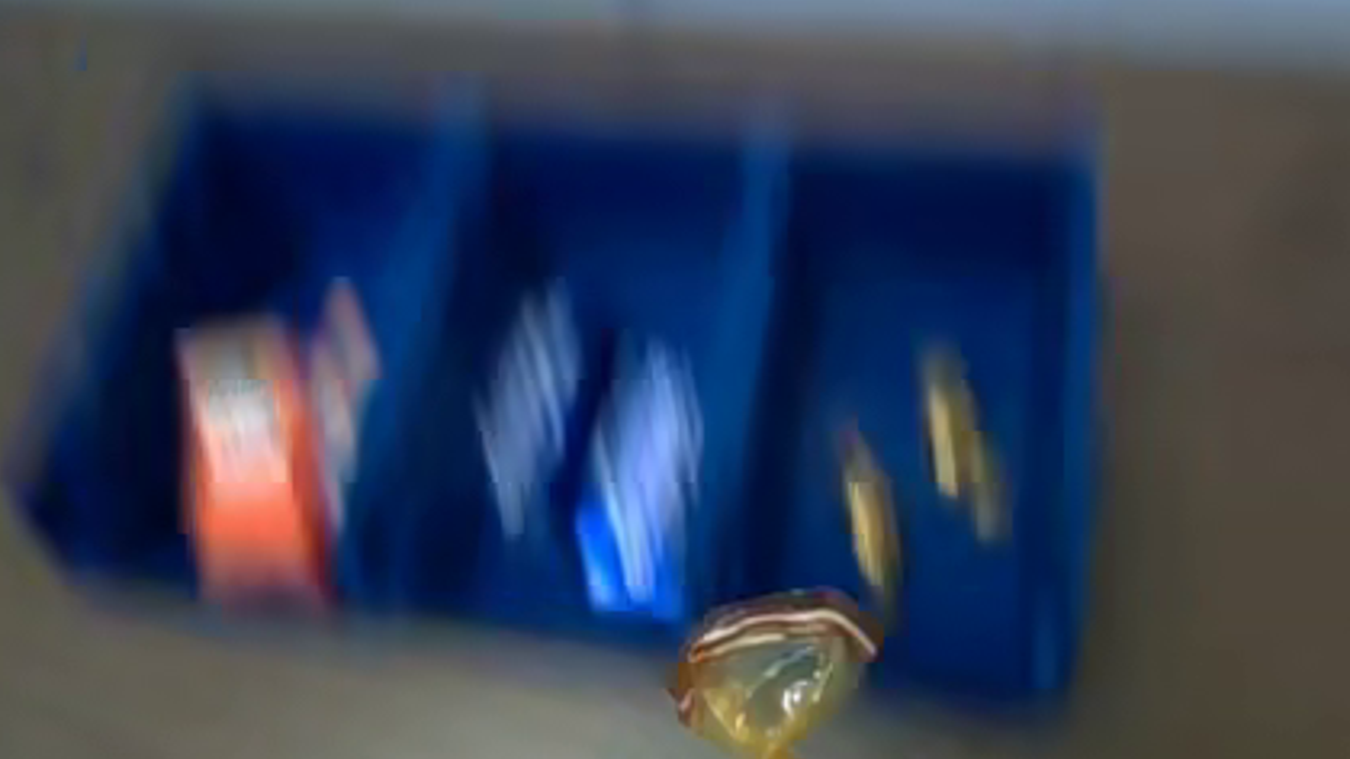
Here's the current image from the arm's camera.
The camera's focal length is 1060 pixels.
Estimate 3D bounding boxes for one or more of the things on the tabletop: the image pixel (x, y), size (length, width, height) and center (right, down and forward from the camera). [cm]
1. blue compartment tray: [801, 284]; [29.5, 15.8, 8.2]; [-2.3, 0.4, 34.3] cm

